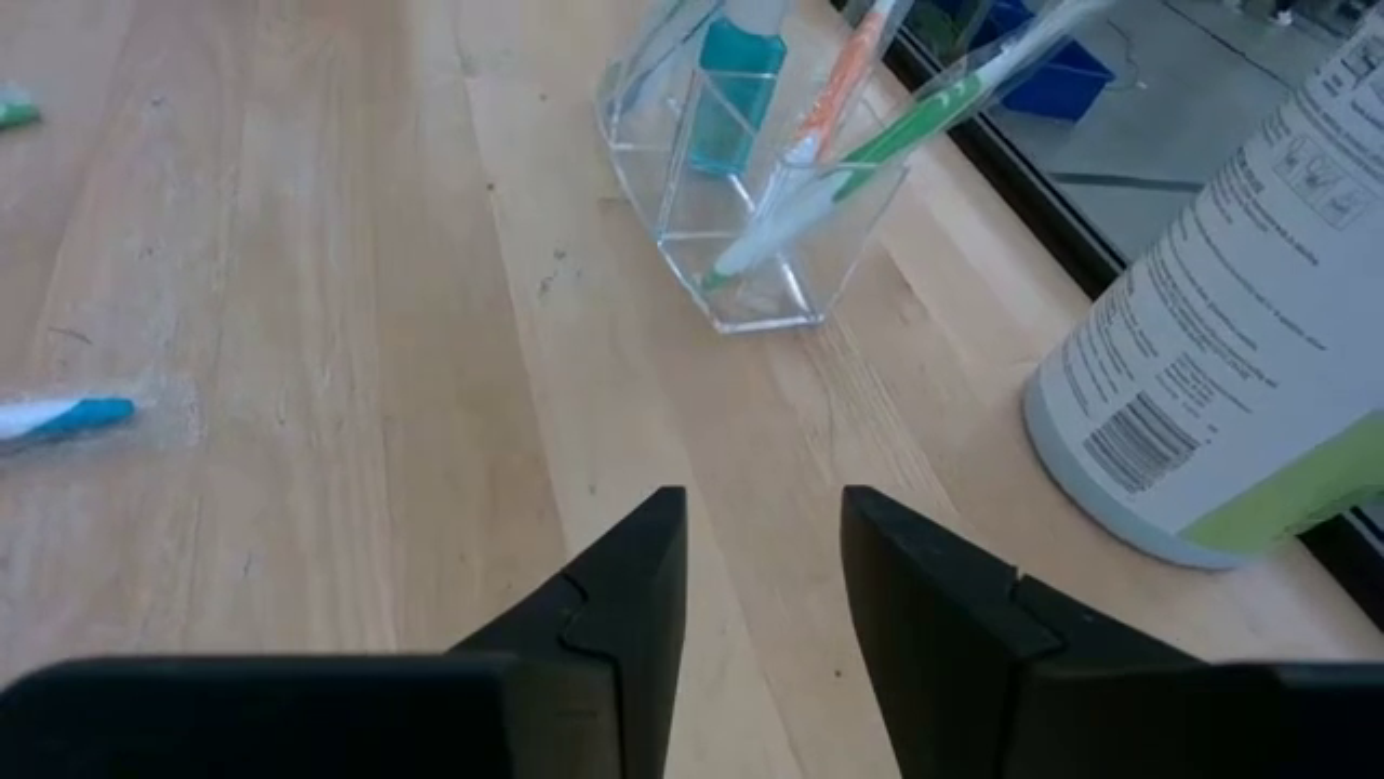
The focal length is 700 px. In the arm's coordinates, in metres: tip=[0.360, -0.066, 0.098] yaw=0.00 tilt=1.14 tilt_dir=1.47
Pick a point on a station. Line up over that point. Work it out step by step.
Station: at (742, 185)
Spot straight below the gripper: (649, 727)
Offset right in the image ≈ 0.031 m
Offset up in the image ≈ 0.257 m
Image right, in the arm's axes = (cos(yaw), sin(yaw)) = (cos(0.00), sin(0.00)) = (1.000, 0.000)
Image up, in the arm's axes = (-sin(yaw), cos(yaw)) = (0.000, 1.000)
Move = offset right * image right + offset up * image up = 0.031 * (1.000, 0.000) + 0.257 * (0.000, 1.000) = (0.031, 0.257) m
Goal = tip + move = (0.360, -0.066) + (0.031, 0.257) = (0.391, 0.191) m
Distance to move = sqrt(0.031^2 + 0.257^2) = 0.259 m
Lined up to begin with (within 0.02 m)? 0.259 >= 0.02, so no
